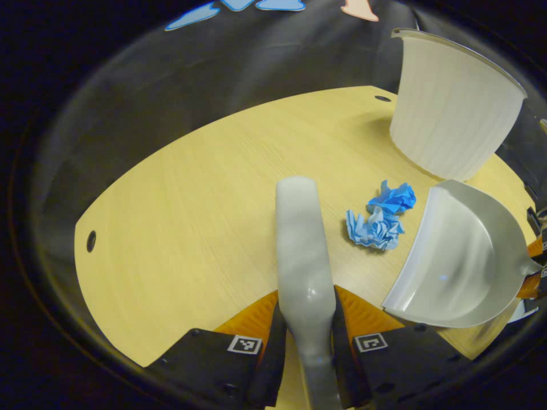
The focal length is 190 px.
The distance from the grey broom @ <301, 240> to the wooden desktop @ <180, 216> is 194 mm.
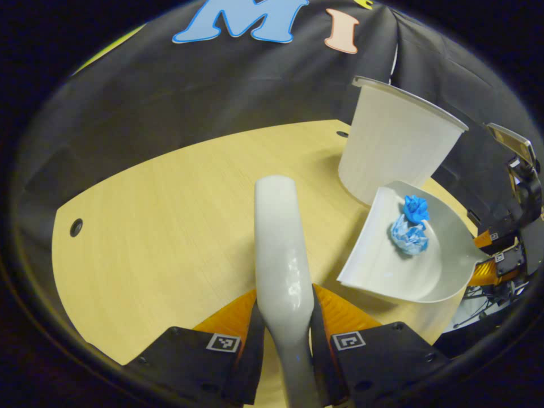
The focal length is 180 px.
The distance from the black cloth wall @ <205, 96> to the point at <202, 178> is 254 mm.
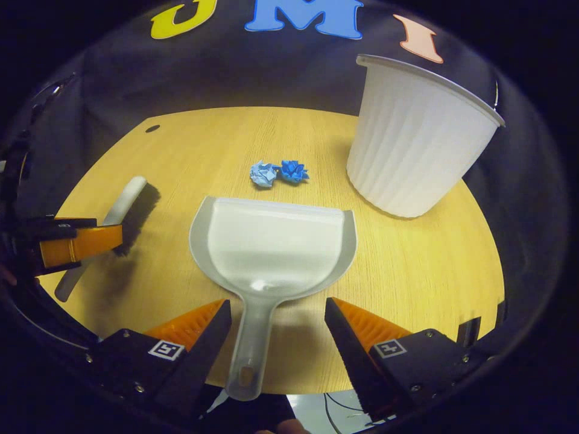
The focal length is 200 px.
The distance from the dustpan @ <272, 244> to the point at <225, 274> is 64 mm.
